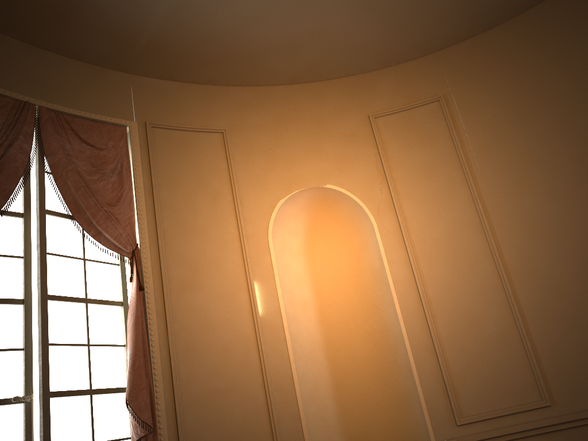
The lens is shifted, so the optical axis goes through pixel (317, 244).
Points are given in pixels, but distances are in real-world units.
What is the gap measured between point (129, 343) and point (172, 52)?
7.83 ft

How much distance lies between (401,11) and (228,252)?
2.49 m

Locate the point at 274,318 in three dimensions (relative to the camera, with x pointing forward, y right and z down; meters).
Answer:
(3.98, -0.33, 0.59)

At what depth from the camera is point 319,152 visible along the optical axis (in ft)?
15.3

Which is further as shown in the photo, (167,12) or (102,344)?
(167,12)

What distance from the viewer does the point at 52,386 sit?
3133 millimetres

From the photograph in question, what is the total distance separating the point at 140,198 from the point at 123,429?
1664 millimetres

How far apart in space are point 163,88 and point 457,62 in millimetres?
2708

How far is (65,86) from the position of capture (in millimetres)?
3911

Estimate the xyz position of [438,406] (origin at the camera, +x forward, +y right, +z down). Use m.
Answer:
(3.89, 0.92, 1.24)

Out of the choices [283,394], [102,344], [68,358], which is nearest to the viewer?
[68,358]

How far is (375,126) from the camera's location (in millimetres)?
4737

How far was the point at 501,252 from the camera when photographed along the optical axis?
4.19 metres

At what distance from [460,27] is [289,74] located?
5.32 ft

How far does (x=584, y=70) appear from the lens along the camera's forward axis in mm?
4245

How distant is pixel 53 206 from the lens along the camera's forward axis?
141 inches

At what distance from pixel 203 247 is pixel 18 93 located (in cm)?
169

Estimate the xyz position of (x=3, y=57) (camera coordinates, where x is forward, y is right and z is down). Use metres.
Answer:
(3.63, -2.24, -1.33)

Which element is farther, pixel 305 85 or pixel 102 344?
pixel 305 85

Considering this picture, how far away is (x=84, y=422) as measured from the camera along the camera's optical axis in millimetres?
3214

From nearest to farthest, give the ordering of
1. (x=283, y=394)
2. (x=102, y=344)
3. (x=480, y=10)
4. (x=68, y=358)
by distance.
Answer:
1. (x=68, y=358)
2. (x=102, y=344)
3. (x=283, y=394)
4. (x=480, y=10)

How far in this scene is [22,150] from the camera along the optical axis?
3.47 meters

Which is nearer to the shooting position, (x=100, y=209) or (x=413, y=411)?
(x=100, y=209)
